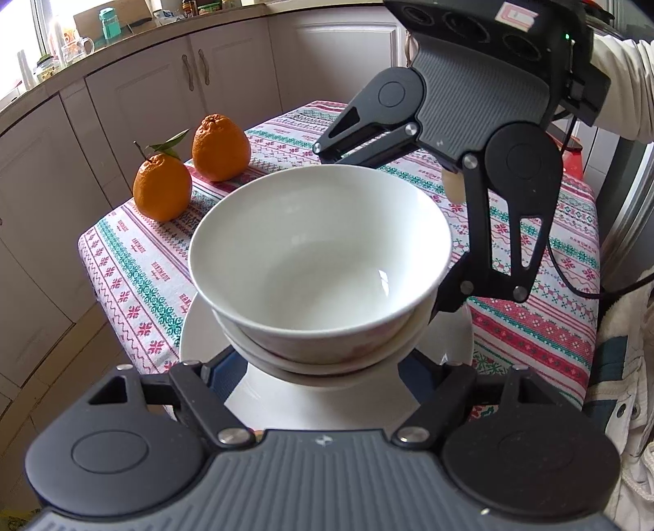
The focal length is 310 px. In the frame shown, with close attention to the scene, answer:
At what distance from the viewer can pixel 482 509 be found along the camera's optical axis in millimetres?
35

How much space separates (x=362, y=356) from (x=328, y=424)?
0.269 feet

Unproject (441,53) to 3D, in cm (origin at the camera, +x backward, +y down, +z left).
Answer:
(-12.5, -12.2, -6.5)

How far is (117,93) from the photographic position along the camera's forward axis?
63.3cm

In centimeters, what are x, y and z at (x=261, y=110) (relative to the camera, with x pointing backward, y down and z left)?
(-113.5, -69.3, 26.3)

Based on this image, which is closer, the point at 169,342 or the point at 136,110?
the point at 169,342

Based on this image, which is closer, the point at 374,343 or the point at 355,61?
the point at 374,343

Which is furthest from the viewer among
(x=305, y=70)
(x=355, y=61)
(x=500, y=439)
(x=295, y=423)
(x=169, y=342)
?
(x=305, y=70)

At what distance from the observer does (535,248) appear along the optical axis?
0.377 ft

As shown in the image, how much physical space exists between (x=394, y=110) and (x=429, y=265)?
0.317 feet

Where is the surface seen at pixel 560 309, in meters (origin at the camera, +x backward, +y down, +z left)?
(-0.210, 0.031, -0.210)

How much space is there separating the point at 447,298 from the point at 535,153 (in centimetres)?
8.7

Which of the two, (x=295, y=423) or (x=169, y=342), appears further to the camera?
(x=169, y=342)

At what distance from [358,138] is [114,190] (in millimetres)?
941

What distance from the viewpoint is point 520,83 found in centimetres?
10.4

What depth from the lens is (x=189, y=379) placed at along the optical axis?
85 mm

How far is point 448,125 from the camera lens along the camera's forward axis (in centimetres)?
13.6

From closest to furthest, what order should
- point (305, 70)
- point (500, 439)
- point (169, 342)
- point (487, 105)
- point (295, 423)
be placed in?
point (500, 439) < point (487, 105) < point (295, 423) < point (169, 342) < point (305, 70)

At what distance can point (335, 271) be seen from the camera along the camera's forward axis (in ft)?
0.534

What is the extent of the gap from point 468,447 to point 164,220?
0.374m

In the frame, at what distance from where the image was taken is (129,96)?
2.211 feet

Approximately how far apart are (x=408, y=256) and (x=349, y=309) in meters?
0.039

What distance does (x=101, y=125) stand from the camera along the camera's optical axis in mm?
645
